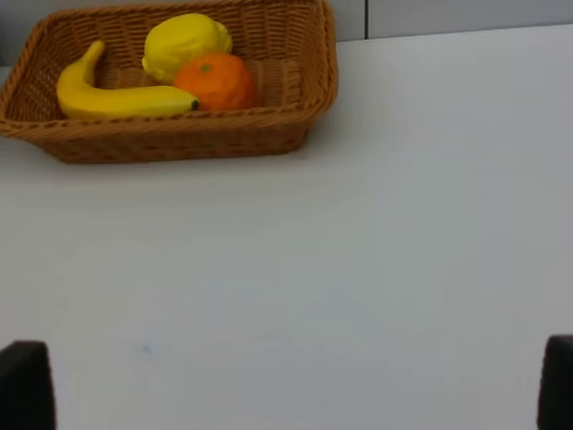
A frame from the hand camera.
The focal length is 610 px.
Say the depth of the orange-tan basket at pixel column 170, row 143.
Relative to the camera, the orange-tan basket at pixel column 170, row 143 sits at a depth of 53.5 cm.
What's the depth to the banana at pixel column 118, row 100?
Seen from the camera, the banana at pixel column 118, row 100 lies at a depth of 53.8 cm.
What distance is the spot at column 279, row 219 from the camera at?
The spot at column 279, row 219 sits 51.0 cm from the camera.
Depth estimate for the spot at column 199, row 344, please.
The spot at column 199, row 344 sits 43.6 cm from the camera.
